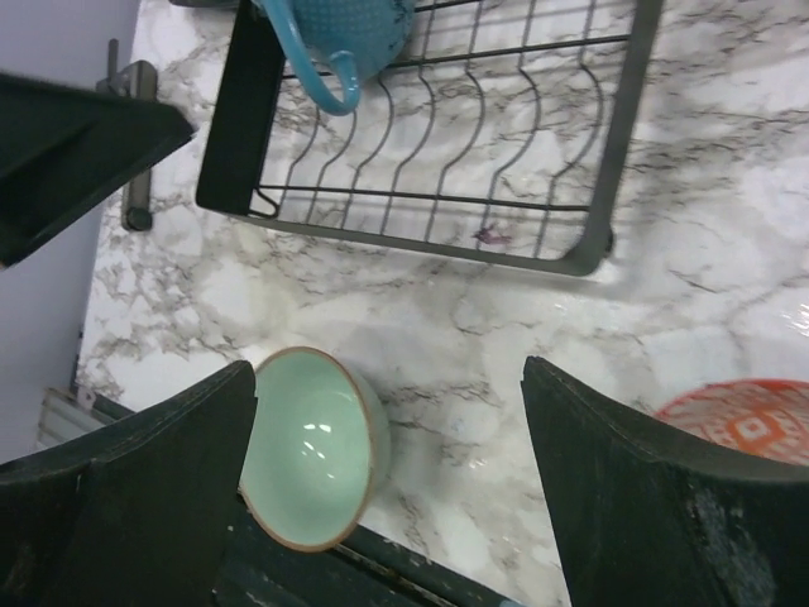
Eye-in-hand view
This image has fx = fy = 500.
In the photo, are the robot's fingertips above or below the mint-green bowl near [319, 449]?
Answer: In the photo, the robot's fingertips are above the mint-green bowl near [319, 449].
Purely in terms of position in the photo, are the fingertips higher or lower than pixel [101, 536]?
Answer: The fingertips are higher in the photo.
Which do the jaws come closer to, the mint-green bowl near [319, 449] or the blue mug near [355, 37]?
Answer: Between the mint-green bowl near [319, 449] and the blue mug near [355, 37], my fingertips are closest to the mint-green bowl.
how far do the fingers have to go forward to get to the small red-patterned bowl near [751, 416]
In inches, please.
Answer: The approach depth from the fingertips to the small red-patterned bowl near [751, 416] is about 0.7 in.
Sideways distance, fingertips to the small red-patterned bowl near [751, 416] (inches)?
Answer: Relative to the jaws, the side-to-side position of the small red-patterned bowl near [751, 416] is 6.0 in to the right.
